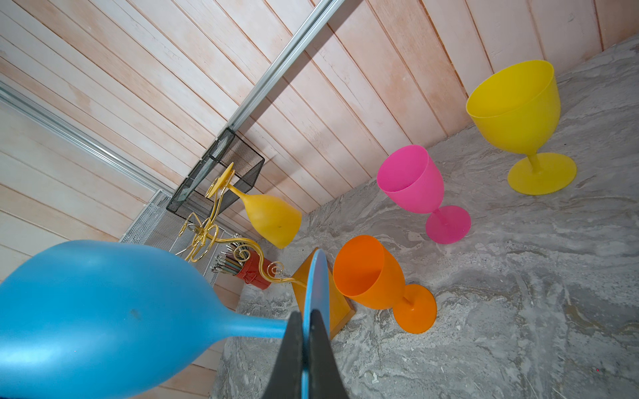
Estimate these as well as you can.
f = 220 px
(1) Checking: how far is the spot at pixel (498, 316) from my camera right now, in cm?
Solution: 29.7cm from the camera.
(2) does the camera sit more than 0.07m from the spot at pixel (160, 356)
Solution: yes
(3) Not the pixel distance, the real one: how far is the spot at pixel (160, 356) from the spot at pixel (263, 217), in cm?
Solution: They're about 30.7cm apart.
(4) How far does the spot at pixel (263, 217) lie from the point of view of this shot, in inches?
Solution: Close to 16.3in.
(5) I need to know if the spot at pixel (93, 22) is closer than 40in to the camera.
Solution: yes
